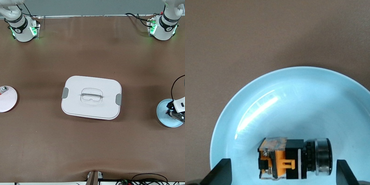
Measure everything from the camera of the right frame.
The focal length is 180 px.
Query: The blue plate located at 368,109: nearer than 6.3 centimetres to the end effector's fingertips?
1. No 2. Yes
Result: 1
